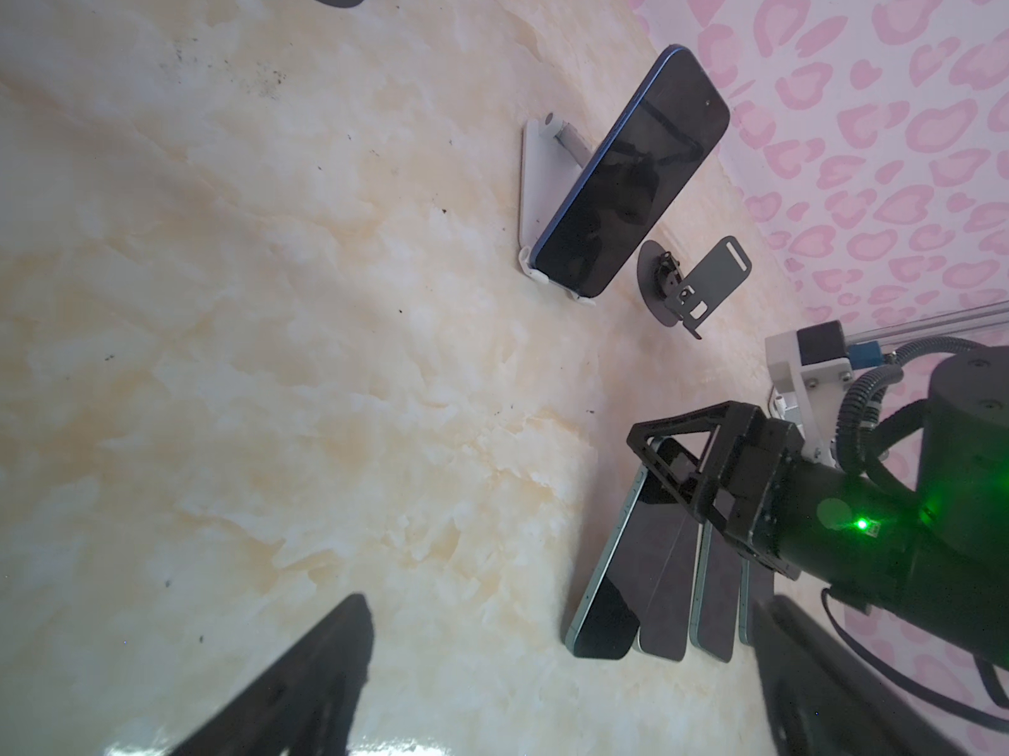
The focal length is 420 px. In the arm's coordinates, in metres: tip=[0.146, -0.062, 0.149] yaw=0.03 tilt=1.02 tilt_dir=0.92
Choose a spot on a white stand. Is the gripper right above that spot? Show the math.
White stand: at (555, 149)
Going straight down, the gripper lands at: (326, 563)
Offset right in the image ≈ 0.131 m
Offset up in the image ≈ 0.281 m
Image right, in the arm's axes = (cos(yaw), sin(yaw)) = (cos(0.03), sin(0.03)) = (1.000, 0.030)
Image up, in the arm's axes = (-sin(yaw), cos(yaw)) = (-0.030, 1.000)
Move = offset right × image right + offset up × image up = 0.131 × (1.000, 0.030) + 0.281 × (-0.030, 1.000) = (0.123, 0.285) m
New position = tip + move = (0.146, -0.062) + (0.123, 0.285) = (0.269, 0.223) m
Length of the move = √(0.123² + 0.285²) = 0.310 m
Lined up (within 0.02 m)? 0.310 ≥ 0.02, so no
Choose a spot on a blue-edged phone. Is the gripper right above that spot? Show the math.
Blue-edged phone: at (668, 129)
Going straight down, the gripper lands at: (326, 563)
Offset right in the image ≈ 0.127 m
Offset up in the image ≈ 0.230 m
Image right, in the arm's axes = (cos(yaw), sin(yaw)) = (cos(0.03), sin(0.03)) = (1.000, 0.030)
Image up, in the arm's axes = (-sin(yaw), cos(yaw)) = (-0.030, 1.000)
Move = offset right × image right + offset up × image up = 0.127 × (1.000, 0.030) + 0.230 × (-0.030, 1.000) = (0.120, 0.234) m
New position = tip + move = (0.146, -0.062) + (0.120, 0.234) = (0.266, 0.172) m
Length of the move = √(0.120² + 0.234²) = 0.263 m
Lined up (within 0.02 m)? 0.263 ≥ 0.02, so no
